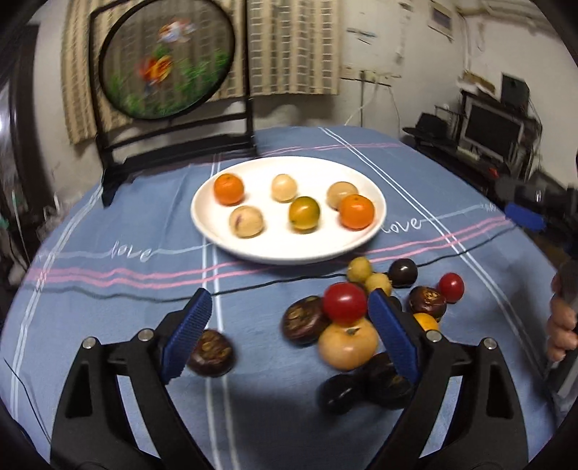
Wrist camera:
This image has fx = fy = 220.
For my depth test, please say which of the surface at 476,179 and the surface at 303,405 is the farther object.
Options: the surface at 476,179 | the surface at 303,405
the surface at 476,179
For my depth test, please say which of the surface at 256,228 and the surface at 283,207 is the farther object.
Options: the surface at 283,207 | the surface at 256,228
the surface at 283,207
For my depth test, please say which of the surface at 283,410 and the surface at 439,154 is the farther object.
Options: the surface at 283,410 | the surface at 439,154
the surface at 439,154
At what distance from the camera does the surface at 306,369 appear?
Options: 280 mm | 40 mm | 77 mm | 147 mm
147 mm
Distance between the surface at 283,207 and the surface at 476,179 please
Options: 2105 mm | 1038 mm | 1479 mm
1038 mm
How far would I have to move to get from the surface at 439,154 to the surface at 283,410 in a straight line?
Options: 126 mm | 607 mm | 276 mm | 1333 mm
1333 mm
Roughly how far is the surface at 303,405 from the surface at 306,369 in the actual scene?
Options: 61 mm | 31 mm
31 mm
